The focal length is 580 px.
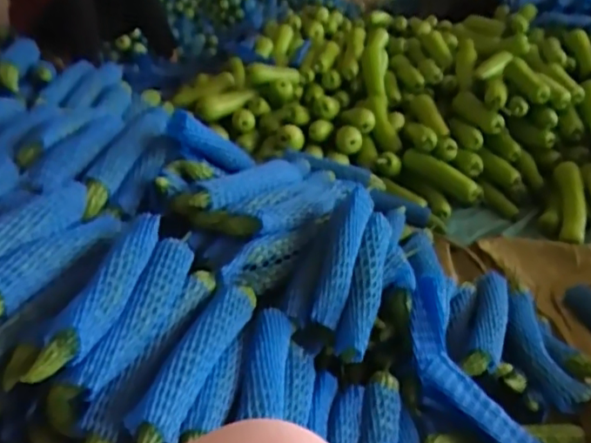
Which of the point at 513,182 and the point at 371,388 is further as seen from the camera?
the point at 513,182

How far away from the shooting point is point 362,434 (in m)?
0.738

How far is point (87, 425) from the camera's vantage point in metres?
0.596

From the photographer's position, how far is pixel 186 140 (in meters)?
0.941

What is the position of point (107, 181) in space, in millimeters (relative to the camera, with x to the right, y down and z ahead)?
(-279, -59, 864)

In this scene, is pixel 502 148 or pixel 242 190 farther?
pixel 502 148

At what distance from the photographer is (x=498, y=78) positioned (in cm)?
160.8

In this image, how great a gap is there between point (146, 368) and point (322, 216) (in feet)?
1.306

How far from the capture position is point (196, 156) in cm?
98.1

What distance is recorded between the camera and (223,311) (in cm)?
72.1

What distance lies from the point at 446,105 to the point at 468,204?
48.0 centimetres

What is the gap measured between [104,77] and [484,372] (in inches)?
36.80

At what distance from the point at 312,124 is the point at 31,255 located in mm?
1014

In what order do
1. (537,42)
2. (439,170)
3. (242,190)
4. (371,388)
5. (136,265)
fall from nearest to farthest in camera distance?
1. (136,265)
2. (371,388)
3. (242,190)
4. (439,170)
5. (537,42)

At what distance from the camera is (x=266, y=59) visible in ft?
5.639

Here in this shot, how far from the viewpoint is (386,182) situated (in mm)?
1498

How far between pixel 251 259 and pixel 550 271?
75.3 centimetres

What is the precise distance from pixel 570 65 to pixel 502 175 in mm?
536

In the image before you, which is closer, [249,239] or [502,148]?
[249,239]

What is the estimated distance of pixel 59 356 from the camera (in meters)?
0.587

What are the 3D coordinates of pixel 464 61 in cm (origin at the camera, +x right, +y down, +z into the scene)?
(50.2, -47.5, 172.7)

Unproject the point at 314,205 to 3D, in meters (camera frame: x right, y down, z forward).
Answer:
(0.031, -0.025, 0.927)

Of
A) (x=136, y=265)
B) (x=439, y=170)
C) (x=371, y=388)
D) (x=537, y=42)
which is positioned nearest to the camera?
(x=136, y=265)
